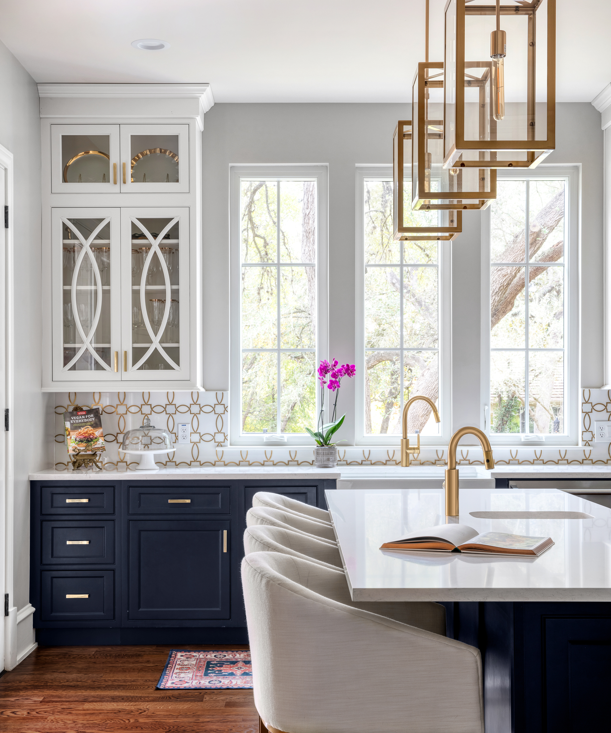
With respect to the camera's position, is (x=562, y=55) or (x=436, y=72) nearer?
(x=436, y=72)

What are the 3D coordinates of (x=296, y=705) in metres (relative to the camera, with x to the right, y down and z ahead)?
(-0.02, 0.76, 1.46)

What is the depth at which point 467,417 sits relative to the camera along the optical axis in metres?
3.92

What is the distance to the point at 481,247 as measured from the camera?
156 inches

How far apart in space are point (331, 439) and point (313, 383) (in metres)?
0.36

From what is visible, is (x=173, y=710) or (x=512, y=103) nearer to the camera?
(x=512, y=103)

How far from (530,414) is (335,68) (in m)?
2.28

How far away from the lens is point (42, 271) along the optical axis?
142 inches

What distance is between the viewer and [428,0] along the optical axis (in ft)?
7.37

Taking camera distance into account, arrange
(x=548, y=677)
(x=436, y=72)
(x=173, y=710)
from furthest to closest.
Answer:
(x=173, y=710)
(x=436, y=72)
(x=548, y=677)

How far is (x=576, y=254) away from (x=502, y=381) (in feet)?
2.92

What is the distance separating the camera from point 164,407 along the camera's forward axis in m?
3.84

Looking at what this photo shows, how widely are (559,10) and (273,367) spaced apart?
7.66ft

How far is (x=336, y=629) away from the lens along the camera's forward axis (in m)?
1.45

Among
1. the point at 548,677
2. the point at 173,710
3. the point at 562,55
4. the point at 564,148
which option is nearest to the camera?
the point at 548,677

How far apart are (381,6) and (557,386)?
237cm

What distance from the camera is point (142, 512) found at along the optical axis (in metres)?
3.43

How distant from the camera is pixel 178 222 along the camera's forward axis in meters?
3.63

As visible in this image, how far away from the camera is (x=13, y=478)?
3197 mm

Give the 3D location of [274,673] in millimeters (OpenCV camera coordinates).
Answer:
(-69, 692, 1476)

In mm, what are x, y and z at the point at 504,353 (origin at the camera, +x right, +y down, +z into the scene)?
(1212, -79, 3992)

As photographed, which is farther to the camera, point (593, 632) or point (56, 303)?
point (56, 303)

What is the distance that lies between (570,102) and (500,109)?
2.87 metres
